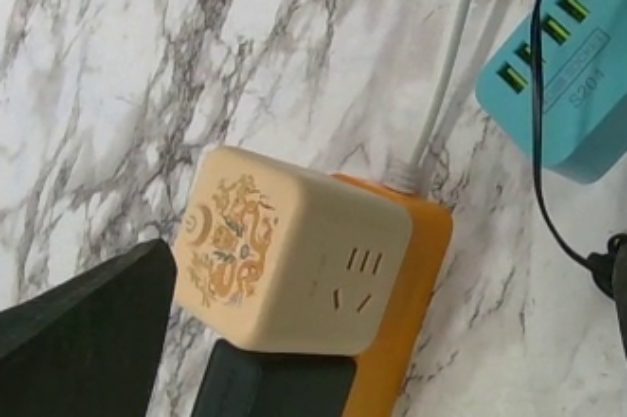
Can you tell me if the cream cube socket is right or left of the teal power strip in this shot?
Left.

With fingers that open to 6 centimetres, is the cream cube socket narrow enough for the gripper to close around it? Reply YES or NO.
NO.

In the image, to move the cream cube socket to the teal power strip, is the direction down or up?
Up.

